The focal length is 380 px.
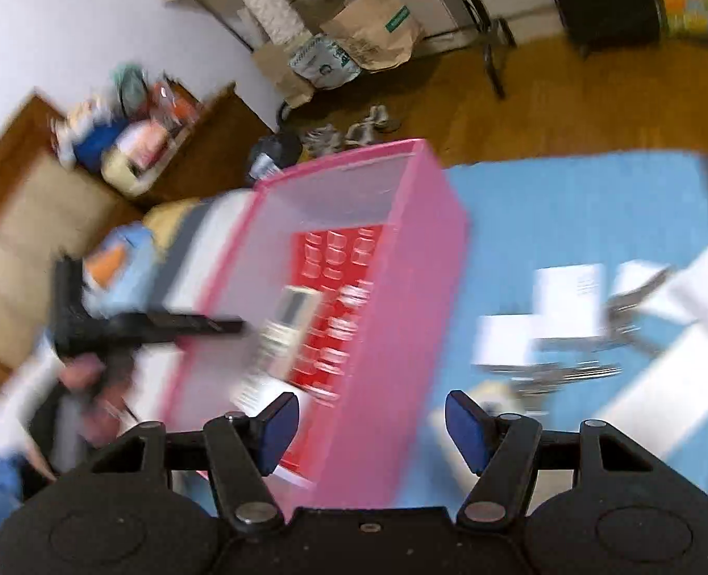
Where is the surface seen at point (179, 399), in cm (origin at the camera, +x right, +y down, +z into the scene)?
(-17.6, 10.9, 34.9)

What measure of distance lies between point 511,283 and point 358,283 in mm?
149

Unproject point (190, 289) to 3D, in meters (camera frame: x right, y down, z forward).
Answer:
(-0.287, 0.000, 0.640)

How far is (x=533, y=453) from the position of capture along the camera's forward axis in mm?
71

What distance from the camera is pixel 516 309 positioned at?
0.932 feet

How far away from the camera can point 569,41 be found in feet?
3.55

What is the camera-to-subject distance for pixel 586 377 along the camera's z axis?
0.22 meters

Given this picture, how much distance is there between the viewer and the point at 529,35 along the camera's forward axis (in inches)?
46.83

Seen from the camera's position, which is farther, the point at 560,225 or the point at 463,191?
the point at 463,191

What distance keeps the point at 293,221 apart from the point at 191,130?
79.9 centimetres

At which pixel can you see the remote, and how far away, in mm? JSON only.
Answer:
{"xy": [286, 331], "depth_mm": 395}

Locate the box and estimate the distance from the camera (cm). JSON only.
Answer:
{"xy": [375, 316], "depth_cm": 24.5}

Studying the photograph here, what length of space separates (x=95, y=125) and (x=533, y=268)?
118.8 centimetres

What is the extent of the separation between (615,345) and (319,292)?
285 mm

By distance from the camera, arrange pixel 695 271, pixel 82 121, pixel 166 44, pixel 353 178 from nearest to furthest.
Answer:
pixel 695 271
pixel 353 178
pixel 82 121
pixel 166 44

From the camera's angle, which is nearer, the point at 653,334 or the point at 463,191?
the point at 653,334

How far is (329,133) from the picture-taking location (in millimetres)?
1465

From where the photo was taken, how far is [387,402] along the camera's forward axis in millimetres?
254

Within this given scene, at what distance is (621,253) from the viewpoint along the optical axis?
249 mm
